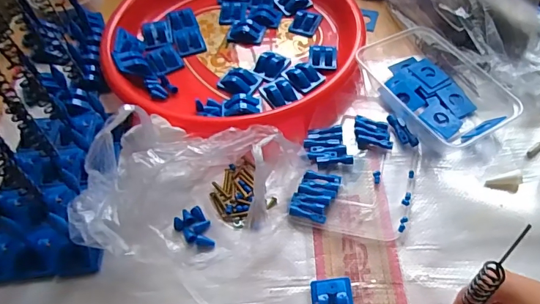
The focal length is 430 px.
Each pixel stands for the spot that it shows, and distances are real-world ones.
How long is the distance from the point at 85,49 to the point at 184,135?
19.9 centimetres

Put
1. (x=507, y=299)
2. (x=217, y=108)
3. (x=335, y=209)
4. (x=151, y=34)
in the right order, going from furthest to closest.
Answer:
(x=151, y=34), (x=217, y=108), (x=335, y=209), (x=507, y=299)

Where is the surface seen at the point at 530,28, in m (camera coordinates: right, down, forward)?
(0.329, -0.158, 0.491)

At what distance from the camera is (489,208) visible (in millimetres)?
378

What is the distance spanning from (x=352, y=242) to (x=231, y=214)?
11.7cm

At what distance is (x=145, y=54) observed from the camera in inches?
21.10

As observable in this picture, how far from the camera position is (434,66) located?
0.481 m

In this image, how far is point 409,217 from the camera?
38.8 cm

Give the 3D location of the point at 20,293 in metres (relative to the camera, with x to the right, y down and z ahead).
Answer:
(-0.201, 0.116, 0.393)

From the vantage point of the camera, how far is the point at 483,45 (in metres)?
0.446

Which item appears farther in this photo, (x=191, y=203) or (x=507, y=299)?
(x=191, y=203)

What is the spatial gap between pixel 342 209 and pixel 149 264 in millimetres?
176

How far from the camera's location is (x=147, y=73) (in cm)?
51.9

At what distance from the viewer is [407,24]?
1.788 ft

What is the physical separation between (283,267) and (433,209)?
150 millimetres

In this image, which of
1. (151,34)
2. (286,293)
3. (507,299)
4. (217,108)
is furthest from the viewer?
(151,34)

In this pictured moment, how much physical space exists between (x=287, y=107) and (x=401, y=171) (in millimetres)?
141

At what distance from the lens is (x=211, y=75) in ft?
1.713

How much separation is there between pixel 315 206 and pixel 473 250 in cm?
15.0

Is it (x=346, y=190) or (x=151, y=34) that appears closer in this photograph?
(x=346, y=190)

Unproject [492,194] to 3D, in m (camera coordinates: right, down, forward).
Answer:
(0.219, 0.042, 0.388)

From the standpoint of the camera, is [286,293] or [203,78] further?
[203,78]

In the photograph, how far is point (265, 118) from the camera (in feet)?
1.497
